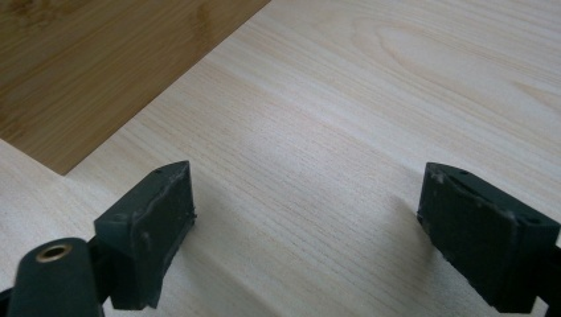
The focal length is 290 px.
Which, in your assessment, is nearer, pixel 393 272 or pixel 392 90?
pixel 393 272

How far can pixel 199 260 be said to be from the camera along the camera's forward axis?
3.74 inches

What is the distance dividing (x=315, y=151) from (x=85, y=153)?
3.59 inches

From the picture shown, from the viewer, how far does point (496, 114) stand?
12.3cm

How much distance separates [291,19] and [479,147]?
11.1cm

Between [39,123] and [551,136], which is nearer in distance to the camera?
[39,123]

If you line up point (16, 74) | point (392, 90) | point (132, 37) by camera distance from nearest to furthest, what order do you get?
point (16, 74)
point (132, 37)
point (392, 90)

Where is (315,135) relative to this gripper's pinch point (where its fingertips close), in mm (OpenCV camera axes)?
(6, -16, 7)

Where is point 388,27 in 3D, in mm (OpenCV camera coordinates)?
(58, -70, 153)

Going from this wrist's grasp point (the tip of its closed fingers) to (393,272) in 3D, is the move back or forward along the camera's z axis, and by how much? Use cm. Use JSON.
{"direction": "back", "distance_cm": 2.0}

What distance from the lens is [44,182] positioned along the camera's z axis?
0.358ft

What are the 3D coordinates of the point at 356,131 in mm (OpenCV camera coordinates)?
(32, -11, 120)

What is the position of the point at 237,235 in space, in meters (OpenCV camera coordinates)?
(-0.015, 0.027, 0.099)

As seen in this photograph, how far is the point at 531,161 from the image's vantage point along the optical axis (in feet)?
0.37

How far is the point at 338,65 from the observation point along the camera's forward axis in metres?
0.14

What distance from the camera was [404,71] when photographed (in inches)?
5.37

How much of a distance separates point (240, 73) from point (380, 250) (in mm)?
97

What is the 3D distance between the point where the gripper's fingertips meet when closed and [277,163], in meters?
0.01

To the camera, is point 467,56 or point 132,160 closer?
point 132,160

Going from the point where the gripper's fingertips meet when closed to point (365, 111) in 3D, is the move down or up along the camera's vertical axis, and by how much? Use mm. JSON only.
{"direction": "up", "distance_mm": 27}

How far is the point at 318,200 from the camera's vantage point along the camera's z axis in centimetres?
10.5

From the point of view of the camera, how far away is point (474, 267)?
0.07 metres

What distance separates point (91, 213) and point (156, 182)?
4.8 centimetres

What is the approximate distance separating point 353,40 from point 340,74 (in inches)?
1.02

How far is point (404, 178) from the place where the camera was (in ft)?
0.36

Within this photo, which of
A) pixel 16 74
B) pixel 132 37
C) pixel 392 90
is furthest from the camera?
pixel 392 90

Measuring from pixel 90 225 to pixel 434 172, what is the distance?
11.4 cm
